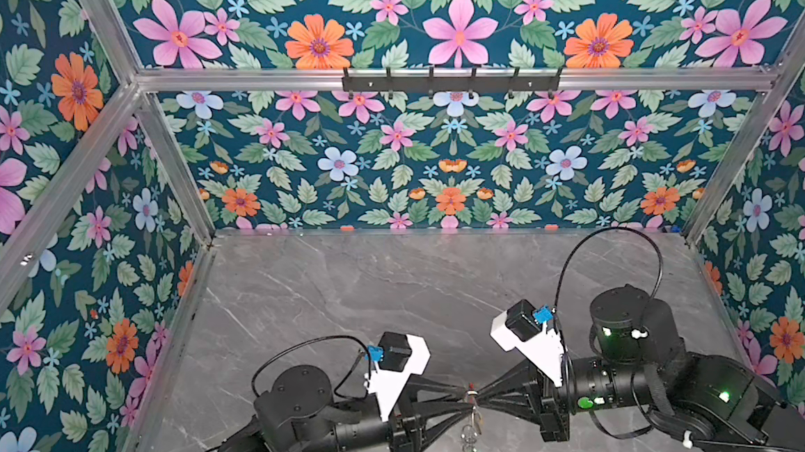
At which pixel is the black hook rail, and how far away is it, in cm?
(389, 85), 93.5 cm
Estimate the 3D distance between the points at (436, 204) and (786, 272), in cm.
71.8
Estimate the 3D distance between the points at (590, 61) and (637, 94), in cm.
12.8
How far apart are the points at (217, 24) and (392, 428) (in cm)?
76.3
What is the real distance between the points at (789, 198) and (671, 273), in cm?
27.7
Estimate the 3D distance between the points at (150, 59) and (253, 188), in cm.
32.3
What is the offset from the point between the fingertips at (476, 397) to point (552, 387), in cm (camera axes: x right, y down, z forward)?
6.9, -2.8, -7.8
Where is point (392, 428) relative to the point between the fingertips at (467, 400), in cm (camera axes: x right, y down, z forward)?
-8.3, 1.2, -7.1
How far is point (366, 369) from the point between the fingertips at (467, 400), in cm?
14.1
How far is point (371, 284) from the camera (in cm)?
113.7
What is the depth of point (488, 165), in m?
1.13
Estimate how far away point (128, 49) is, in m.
0.91
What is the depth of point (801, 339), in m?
0.93
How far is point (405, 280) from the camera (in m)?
1.14
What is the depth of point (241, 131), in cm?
105.2
